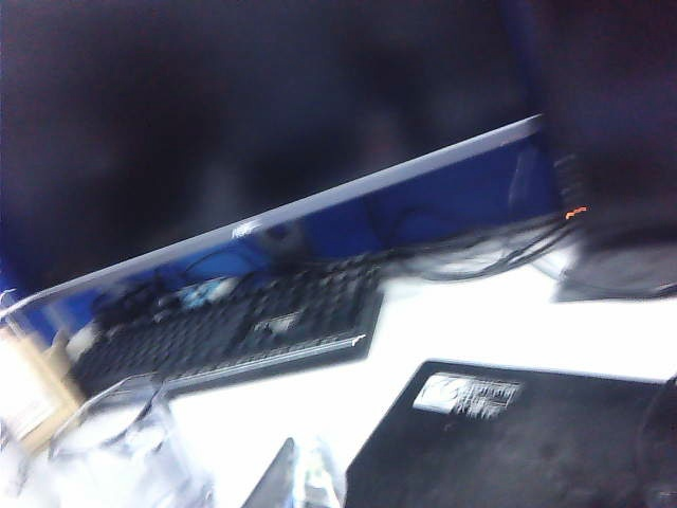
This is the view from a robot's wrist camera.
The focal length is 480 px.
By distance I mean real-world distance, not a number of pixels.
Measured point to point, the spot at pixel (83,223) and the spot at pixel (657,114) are 56.3 centimeters apart.
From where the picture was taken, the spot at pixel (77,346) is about 74.2 centimeters away.
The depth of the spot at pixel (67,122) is 49.3 centimeters.
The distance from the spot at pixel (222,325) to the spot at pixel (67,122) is 26.6 centimeters.
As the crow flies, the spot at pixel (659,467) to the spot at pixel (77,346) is 75.5 centimeters.
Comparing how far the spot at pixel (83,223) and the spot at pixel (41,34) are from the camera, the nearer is the spot at pixel (41,34).
